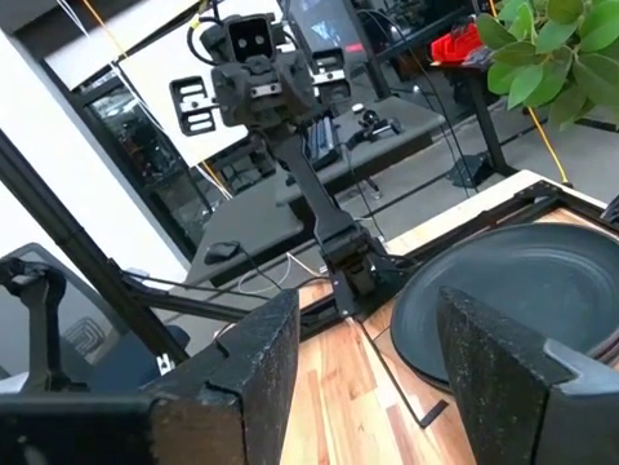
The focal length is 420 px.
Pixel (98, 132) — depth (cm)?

361 cm.

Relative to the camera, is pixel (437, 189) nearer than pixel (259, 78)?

No.

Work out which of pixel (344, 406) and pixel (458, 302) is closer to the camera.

Pixel (458, 302).

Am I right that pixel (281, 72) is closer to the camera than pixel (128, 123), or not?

Yes.

